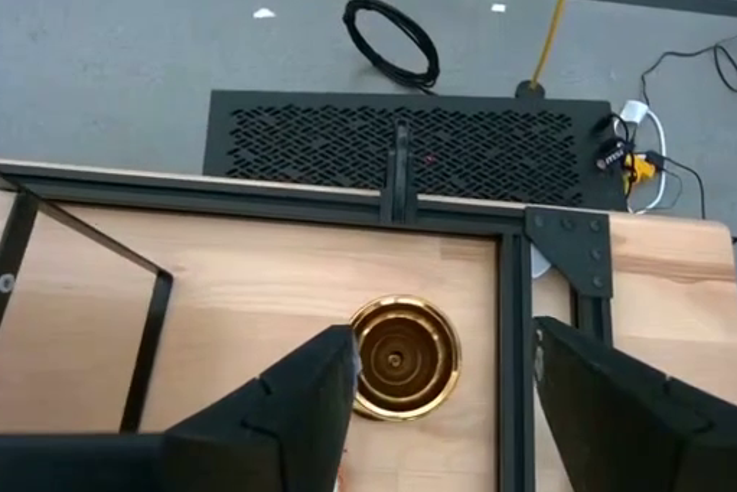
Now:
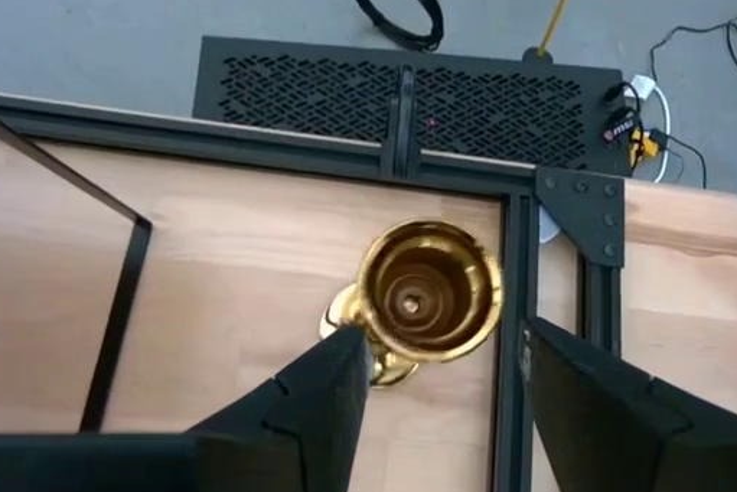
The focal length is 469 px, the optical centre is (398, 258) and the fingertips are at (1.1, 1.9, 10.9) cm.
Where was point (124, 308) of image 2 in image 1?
[149, 354]
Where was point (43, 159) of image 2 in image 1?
[75, 224]
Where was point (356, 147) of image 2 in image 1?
[358, 197]
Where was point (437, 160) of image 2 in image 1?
[433, 205]
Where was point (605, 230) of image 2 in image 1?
[592, 263]
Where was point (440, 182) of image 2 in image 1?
[437, 225]
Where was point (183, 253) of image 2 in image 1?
[202, 301]
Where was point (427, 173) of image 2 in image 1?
[424, 218]
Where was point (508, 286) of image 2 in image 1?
[504, 319]
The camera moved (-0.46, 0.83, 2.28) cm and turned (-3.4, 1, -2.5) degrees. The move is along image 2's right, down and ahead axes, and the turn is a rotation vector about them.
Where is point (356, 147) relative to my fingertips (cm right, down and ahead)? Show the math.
Same point in image 1: (358, 197)
Lens distortion: small
Corrected for the turn = (358, 197) rotated by (3.4, -1, 2.5) degrees = (353, 166)
Parallax in y = 166 - 147 = 19 px
Pixels from centre = 166 - 258 = -92 px
Depth = (focal length * move down - pixels from centre * move ahead) / parallax = (469 * 0.83 - (-92) * 2.28) / 19 = (389.27 - (-209.76)) / 19 = 599.03 / 19 = 31.5 cm
Right of the camera = (x - centre x) * depth / focal length = (356 - 398) * 31.5 / 469 = -2.8 cm
Down from the camera = (y - centre y) * depth / focal length = (147 - 258) * 31.5 / 469 = -7.5 cm
From the fingertips = (right, down, depth) - fingertips = (-2.8, -7.5, 31.5) - (1.1, 1.9, 10.9) = (-3.9, -9.4, 20.6) cm
Would closing now pinch that exact spot? no
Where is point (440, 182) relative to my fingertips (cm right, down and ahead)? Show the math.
Same point in image 1: (437, 225)
Lens distortion: small
Corrected for the turn = (437, 225) rotated by (3.4, -1, 2.5) degrees = (431, 199)
Parallax in y = 199 - 182 = 17 px
Pixels from centre = 199 - 258 = -59 px
Depth = (focal length * move down - pixels from centre * move ahead) / parallax = (469 * 0.83 - (-59) * 2.28) / 17 = (389.27 - (-134.52)) / 17 = 523.79 / 17 = 30.8 cm
Right of the camera = (x - centre x) * depth / focal length = (440 - 398) * 30.8 / 469 = 2.8 cm
Down from the camera = (y - centre y) * depth / focal length = (182 - 258) * 30.8 / 469 = -5.0 cm
From the fingertips = (right, down, depth) - fingertips = (2.8, -5.0, 30.8) - (1.1, 1.9, 10.9) = (1.7, -6.9, 19.9) cm
Would closing now pinch that exact spot? no
